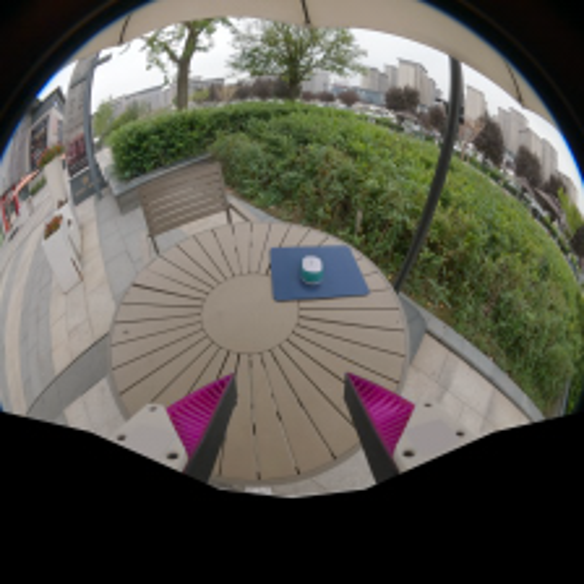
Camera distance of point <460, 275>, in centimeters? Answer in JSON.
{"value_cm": 129.3}
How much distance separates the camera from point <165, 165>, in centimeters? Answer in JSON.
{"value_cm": 253.3}
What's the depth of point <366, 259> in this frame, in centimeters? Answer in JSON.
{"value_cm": 69.0}
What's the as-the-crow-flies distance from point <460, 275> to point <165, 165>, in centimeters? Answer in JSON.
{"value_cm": 368.2}
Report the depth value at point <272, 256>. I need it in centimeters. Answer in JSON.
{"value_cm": 66.3}
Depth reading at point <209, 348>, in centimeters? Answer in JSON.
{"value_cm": 46.2}
